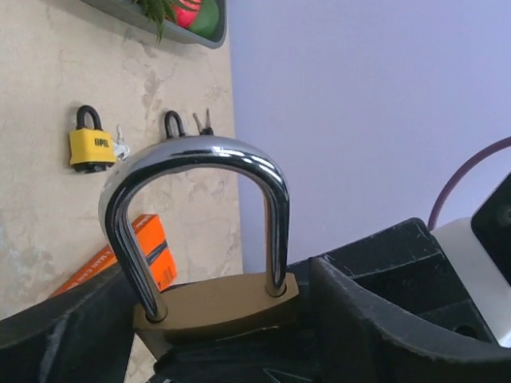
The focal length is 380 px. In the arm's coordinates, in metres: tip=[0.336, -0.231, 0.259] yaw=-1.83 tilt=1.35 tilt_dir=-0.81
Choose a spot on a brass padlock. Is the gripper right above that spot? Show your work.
Brass padlock: pixel (215, 307)
Where the gripper would land: (224, 262)
Gap right in the image ≈ -0.016 m
Gap up in the image ≈ -0.016 m
Image right, in the arm's axes = (cos(yaw), sin(yaw)) = (cos(-1.83), sin(-1.83)) = (-0.256, -0.967)
Image up, in the arm's axes = (-sin(yaw), cos(yaw)) = (0.967, -0.256)
Move = gap right × image right + gap up × image up = -0.016 × (-0.256, -0.967) + (-0.016) × (0.967, -0.256) = (-0.011, 0.020) m
Target = tip + move = (0.336, -0.231) + (-0.011, 0.020) = (0.325, -0.211) m
Distance to move = √((-0.011)² + 0.020²) = 0.023 m
Lined up (within 0.02 m)? 0.023 ≥ 0.02, so no
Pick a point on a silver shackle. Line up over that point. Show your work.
Silver shackle: pixel (192, 158)
Where the gripper would land: (224, 262)
Gap right in the image ≈ -0.066 m
Gap up in the image ≈ 0.024 m
Image right, in the arm's axes = (cos(yaw), sin(yaw)) = (cos(-1.83), sin(-1.83)) = (-0.256, -0.967)
Image up, in the arm's axes = (-sin(yaw), cos(yaw)) = (0.967, -0.256)
Move = gap right × image right + gap up × image up = -0.066 × (-0.256, -0.967) + 0.024 × (0.967, -0.256) = (0.040, 0.058) m
Target = tip + move = (0.336, -0.231) + (0.040, 0.058) = (0.376, -0.173) m
Distance to move = √(0.040² + 0.058²) = 0.070 m
Already lined up (within 0.02 m)? 0.070 ≥ 0.02, so no
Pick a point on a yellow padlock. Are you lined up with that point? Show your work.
Yellow padlock: pixel (91, 147)
Where the gripper would land: (224, 262)
Gap right in the image ≈ 0.144 m, ignoring height (the point only appears left of the landing spot because of the viewpoint)
Gap up in the image ≈ 0.108 m
Image right, in the arm's axes = (cos(yaw), sin(yaw)) = (cos(-1.83), sin(-1.83)) = (-0.256, -0.967)
Image up, in the arm's axes = (-sin(yaw), cos(yaw)) = (0.967, -0.256)
Move = gap right × image right + gap up × image up = 0.144 × (-0.256, -0.967) + 0.108 × (0.967, -0.256) = (0.068, -0.167) m
Target = tip + move = (0.336, -0.231) + (0.068, -0.167) = (0.404, -0.398) m
Distance to move = √(0.068² + (-0.167)²) = 0.180 m
Lined up (within 0.02 m)? 0.180 ≥ 0.02, so no
